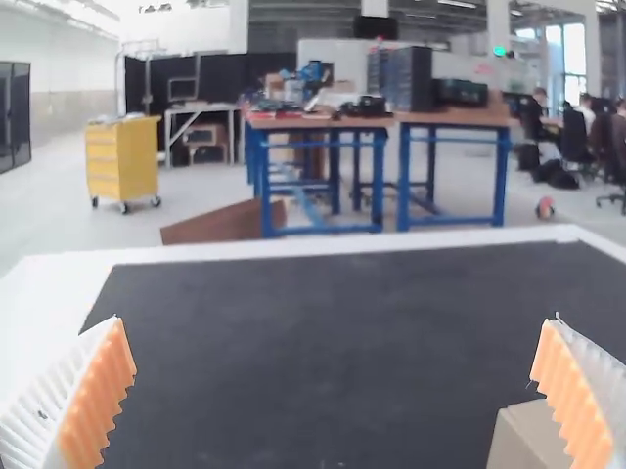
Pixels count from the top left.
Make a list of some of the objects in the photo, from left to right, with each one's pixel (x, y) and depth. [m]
- black storage cabinet: [15, 77]; 6.504 m
- yellow tool cabinet: [122, 164]; 4.873 m
- white metal table: [194, 110]; 7.901 m
- brown wooden board: [242, 221]; 3.341 m
- cardboard box: [274, 83]; 5.907 m
- blue workbench: [417, 206]; 4.224 m
- cardboard box: [525, 434]; 0.332 m
- black bag: [528, 153]; 7.232 m
- black bag: [544, 172]; 6.586 m
- black bag: [561, 179]; 6.241 m
- black office chair: [577, 158]; 6.347 m
- black office chair: [601, 139]; 6.079 m

